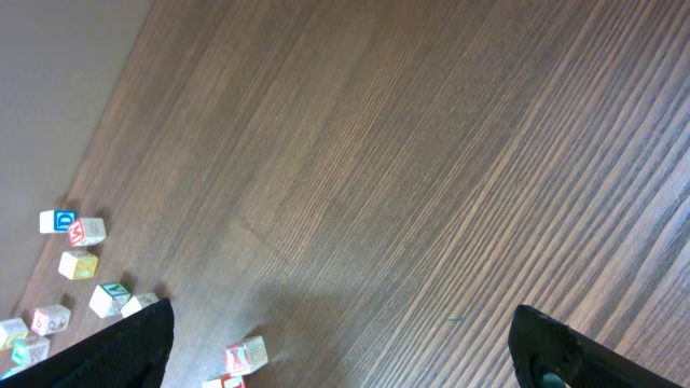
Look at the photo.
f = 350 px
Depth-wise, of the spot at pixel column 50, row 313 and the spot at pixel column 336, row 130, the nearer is the spot at pixel column 336, row 130.
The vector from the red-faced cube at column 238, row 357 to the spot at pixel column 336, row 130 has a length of 9.9 inches.
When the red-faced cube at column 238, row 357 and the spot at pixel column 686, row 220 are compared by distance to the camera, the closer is the spot at pixel column 686, row 220.
